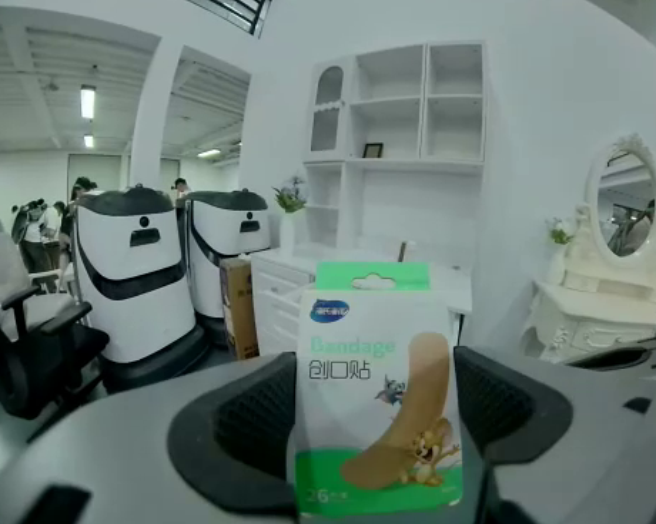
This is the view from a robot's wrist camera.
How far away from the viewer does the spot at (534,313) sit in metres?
0.782 m

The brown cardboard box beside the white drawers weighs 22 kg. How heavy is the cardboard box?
The cardboard box weighs 22 kg.

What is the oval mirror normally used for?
It is normally used for looking at your own reflection.

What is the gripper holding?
The gripper is holding a white and green pack of bandages.

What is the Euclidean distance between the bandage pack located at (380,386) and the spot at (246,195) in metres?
1.564 m

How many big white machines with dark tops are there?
There are two big white machines with dark tops.

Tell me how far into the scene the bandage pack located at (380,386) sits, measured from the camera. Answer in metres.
0.092 m

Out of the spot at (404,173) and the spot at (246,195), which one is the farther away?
the spot at (246,195)

